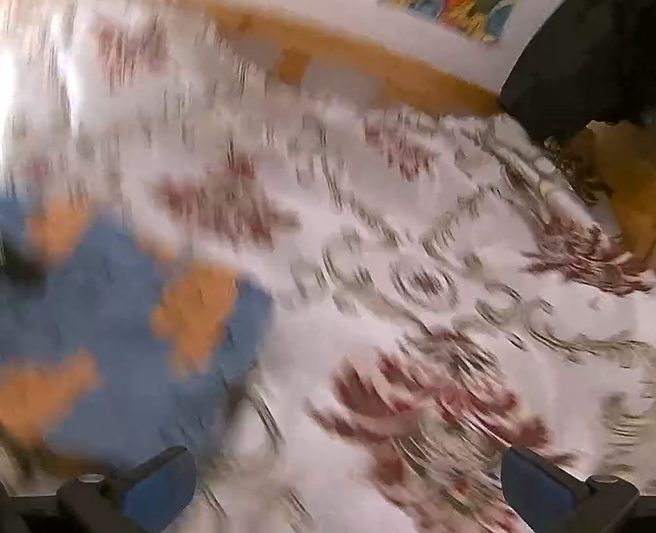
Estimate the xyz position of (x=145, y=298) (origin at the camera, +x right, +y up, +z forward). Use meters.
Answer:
(-0.110, -0.017, 0.286)

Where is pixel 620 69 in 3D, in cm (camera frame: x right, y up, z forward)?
(37.3, 27.1, 53.1)

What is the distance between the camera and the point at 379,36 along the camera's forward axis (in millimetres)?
859

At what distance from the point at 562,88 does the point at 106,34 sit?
0.597 meters

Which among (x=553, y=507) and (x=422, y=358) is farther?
(x=422, y=358)

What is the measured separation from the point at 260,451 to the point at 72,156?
38.2 centimetres

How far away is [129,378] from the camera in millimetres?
232

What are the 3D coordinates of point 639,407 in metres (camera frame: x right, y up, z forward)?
(0.209, -0.089, 0.276)

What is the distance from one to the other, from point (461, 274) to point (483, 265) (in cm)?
3.2

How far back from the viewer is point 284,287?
373 millimetres

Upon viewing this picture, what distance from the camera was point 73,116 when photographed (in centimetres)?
50.3

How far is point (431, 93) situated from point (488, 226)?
0.405 m

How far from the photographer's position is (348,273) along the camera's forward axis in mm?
419

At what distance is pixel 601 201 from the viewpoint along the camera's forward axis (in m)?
0.668

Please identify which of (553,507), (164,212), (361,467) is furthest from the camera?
(164,212)

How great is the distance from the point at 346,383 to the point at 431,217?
12.45 inches

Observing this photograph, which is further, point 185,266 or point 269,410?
point 185,266

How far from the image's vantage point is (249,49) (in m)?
0.818

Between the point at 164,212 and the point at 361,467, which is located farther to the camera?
the point at 164,212

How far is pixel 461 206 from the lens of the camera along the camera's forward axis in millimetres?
551

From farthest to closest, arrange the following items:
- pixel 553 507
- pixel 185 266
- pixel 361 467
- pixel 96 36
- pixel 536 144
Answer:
pixel 536 144 → pixel 96 36 → pixel 185 266 → pixel 361 467 → pixel 553 507

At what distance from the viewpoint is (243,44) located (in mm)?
812
